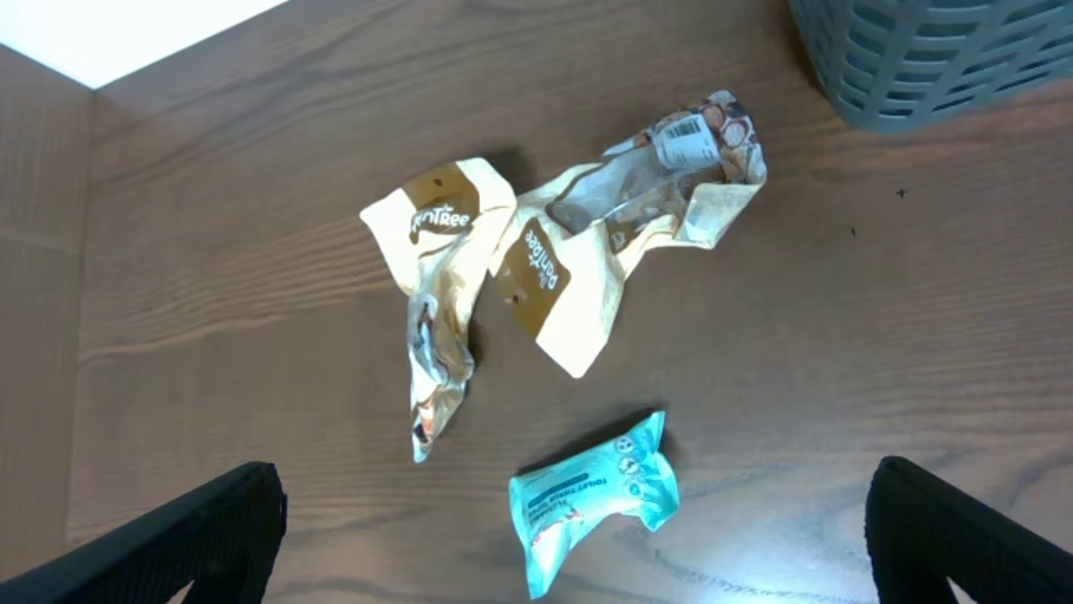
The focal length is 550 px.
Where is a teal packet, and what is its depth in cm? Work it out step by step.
Pixel: (616, 479)
Edges: (521, 540), (671, 470)
Apparent size = √((671 − 521)² + (540 − 470)²) = 166 px
True size ≈ 10.8 cm
Depth = focal length × true size / apparent size = 550 × 10.8 / 166 = 35.8 cm
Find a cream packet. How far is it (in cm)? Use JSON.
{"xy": [673, 185], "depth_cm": 35.8}
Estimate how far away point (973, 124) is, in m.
0.346
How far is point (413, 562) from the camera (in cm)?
42.3
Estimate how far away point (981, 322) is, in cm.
32.7
